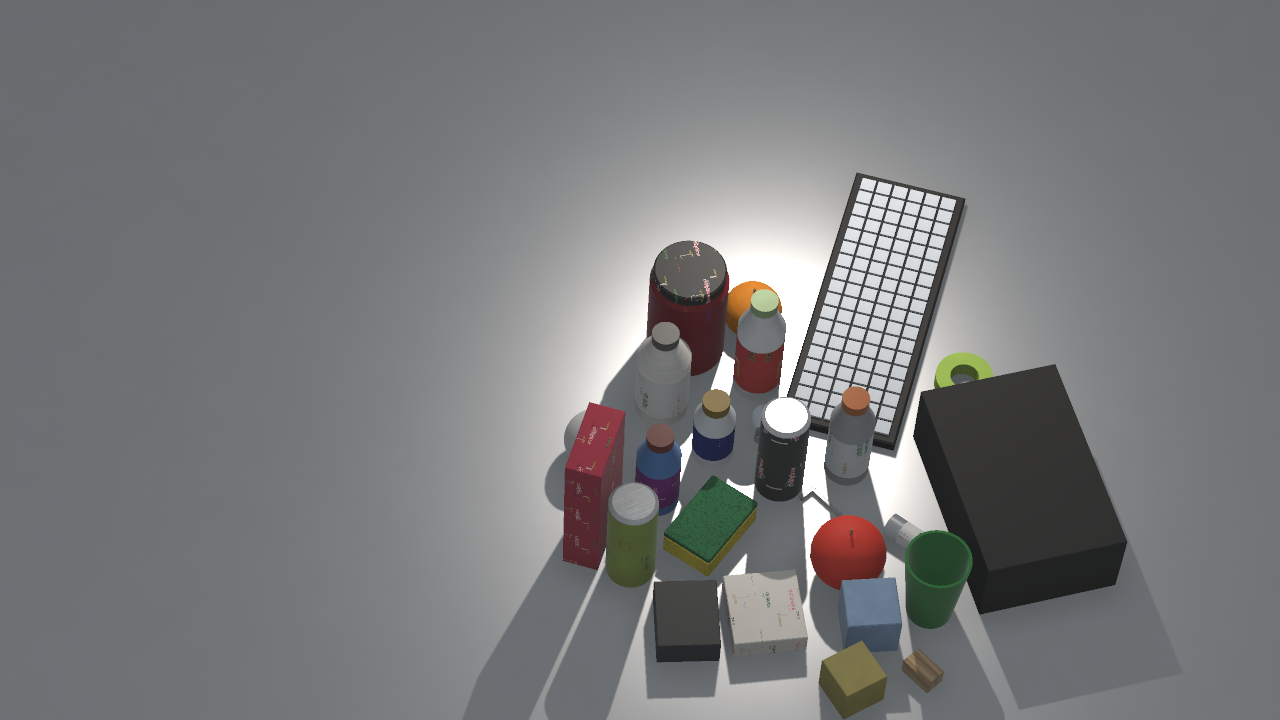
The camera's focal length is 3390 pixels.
The camera is separated from the box at pixel (x=686, y=621) by 11.7 ft.
Seen from the camera, the spot at (x=622, y=452) lies at a depth of 11.8 ft.
A string stretched from the keyboard at pixel (x=876, y=301) to the box at pixel (x=686, y=621) would measure 1.6 ft.
Along the camera's viewing axis, the sponge at pixel (x=710, y=525) is 11.9 ft out.
The distance between the lens and the hex key at pixel (x=821, y=499) is 12.1 ft.
The picture puts the keyboard at pixel (x=876, y=301) at a depth of 12.6 ft.
